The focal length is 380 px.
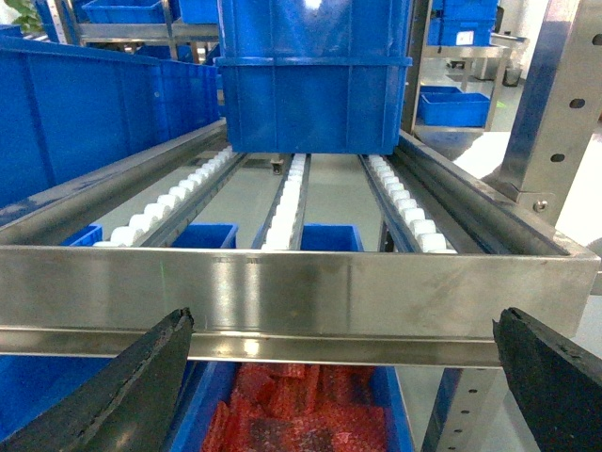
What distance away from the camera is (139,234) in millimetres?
365

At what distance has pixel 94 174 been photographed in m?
0.47

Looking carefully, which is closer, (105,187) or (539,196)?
(539,196)

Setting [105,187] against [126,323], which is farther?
[105,187]

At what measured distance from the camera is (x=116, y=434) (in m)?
0.07

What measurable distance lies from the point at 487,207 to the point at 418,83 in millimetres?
642

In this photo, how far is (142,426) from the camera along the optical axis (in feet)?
0.25

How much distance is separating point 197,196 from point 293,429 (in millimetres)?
435

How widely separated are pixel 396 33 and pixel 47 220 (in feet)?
1.90

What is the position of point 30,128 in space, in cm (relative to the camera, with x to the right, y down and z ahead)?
(-29.5, -11.3, 40.2)

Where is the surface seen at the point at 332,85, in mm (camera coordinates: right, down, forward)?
(45, -262, 662)

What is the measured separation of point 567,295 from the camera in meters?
0.26

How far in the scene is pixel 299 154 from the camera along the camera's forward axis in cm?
71.9

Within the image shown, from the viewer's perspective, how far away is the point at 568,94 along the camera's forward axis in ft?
1.03

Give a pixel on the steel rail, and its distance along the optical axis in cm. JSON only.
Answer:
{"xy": [283, 287], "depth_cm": 26.7}

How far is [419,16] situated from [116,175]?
2.416 ft

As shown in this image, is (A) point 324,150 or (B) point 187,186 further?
(A) point 324,150

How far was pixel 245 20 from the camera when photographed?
637 mm
